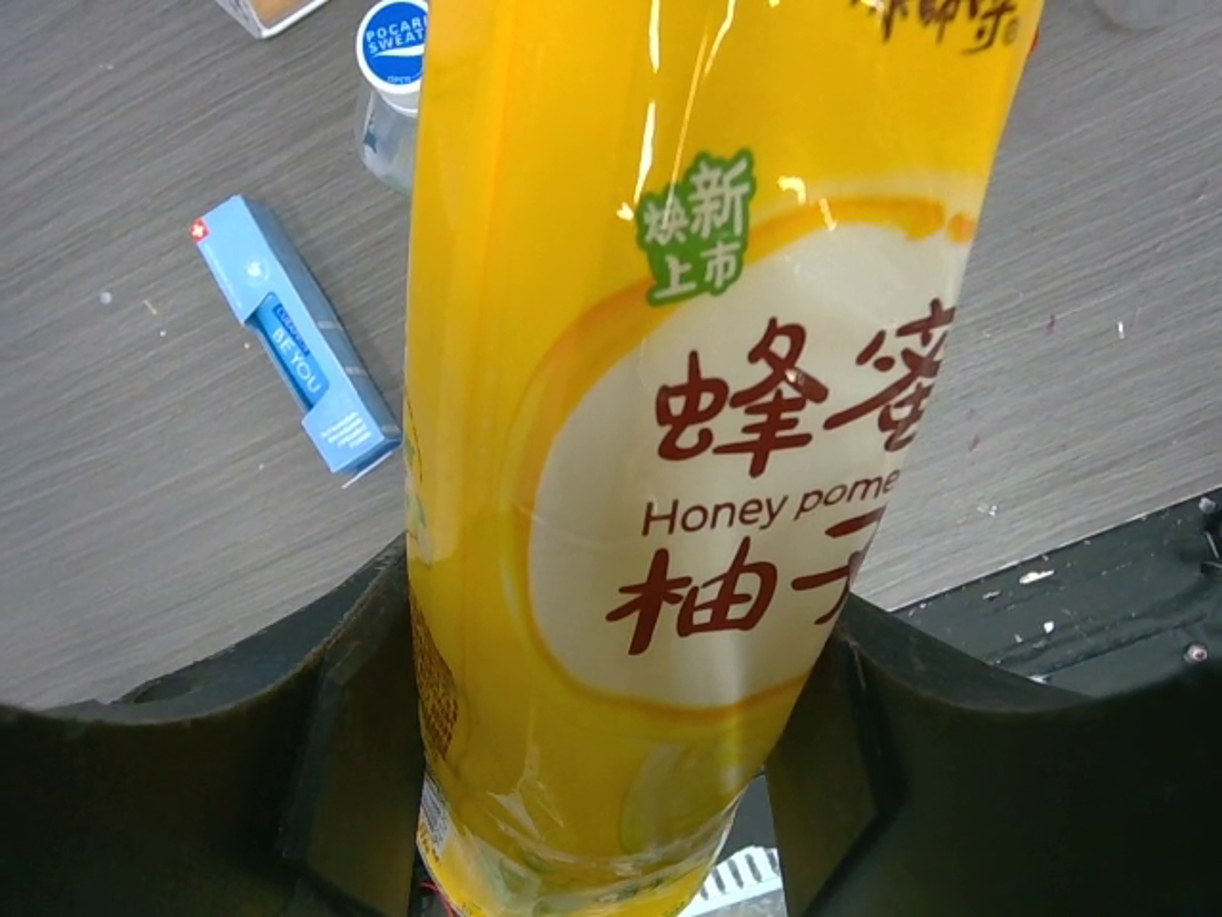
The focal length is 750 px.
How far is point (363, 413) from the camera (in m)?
0.41
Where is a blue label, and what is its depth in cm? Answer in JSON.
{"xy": [392, 42], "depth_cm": 22.6}
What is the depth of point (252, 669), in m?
0.08
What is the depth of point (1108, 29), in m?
0.38
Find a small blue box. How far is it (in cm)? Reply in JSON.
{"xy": [273, 295], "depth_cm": 41.3}
